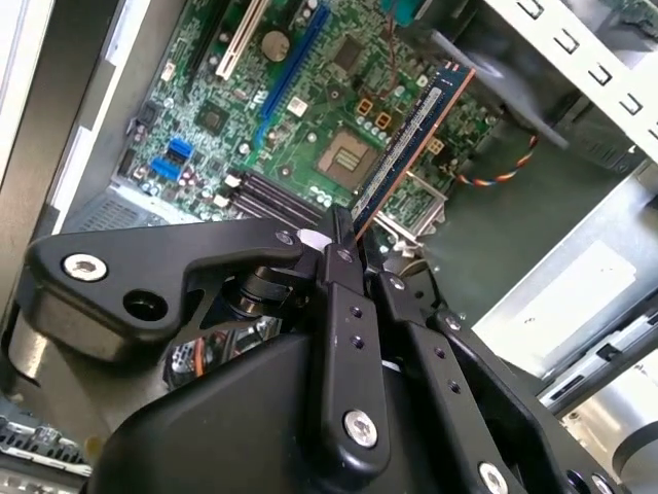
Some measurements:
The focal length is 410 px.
Which is the more faraway one, the surface at <375, 421> or the surface at <295, 185>?
the surface at <295, 185>
Tell me the distance from the viewpoint to the surface at <446, 243>. Report lengths in metres.
0.332 meters
What's the straight distance from the surface at <403, 232> over to the surface at <534, 27>? Report lengths in metres.
0.210 meters
Which would the camera see as farther away: the surface at <403, 232> or the surface at <647, 336>?
the surface at <403, 232>
Could you check which is nearer to the camera, the surface at <534, 27> or the surface at <124, 101>?
the surface at <534, 27>
